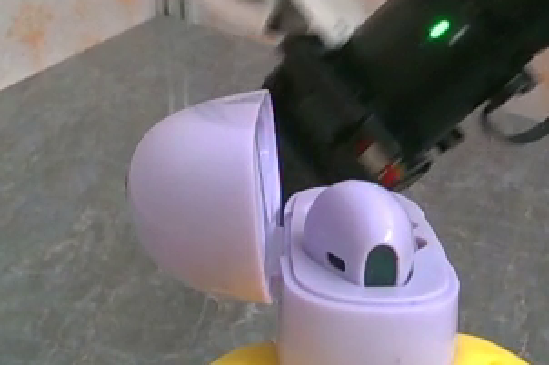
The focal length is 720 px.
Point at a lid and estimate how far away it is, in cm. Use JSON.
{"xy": [204, 167], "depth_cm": 7.3}
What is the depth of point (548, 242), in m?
0.544
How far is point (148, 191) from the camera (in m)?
0.077
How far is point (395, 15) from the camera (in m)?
0.269
